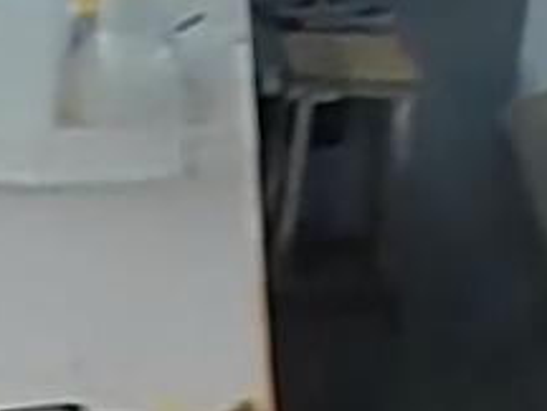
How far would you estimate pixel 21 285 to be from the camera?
4.057 ft

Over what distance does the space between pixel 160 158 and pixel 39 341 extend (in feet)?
0.691

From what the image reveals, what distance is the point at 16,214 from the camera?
1163 millimetres

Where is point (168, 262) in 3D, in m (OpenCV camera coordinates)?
(-0.093, 0.050, 1.332)

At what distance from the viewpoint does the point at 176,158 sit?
4.042ft

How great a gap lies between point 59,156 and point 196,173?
17.4cm

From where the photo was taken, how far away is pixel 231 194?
134.3 cm

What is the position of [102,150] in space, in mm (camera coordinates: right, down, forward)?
(-128, -41, 1138)

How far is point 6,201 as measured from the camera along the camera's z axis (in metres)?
1.141

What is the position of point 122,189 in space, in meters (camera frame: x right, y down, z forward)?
(-0.119, -0.013, 1.201)

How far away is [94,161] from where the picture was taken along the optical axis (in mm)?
1141

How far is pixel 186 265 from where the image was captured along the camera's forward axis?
135.4 centimetres

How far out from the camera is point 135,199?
122.2cm

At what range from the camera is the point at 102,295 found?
1.309 meters
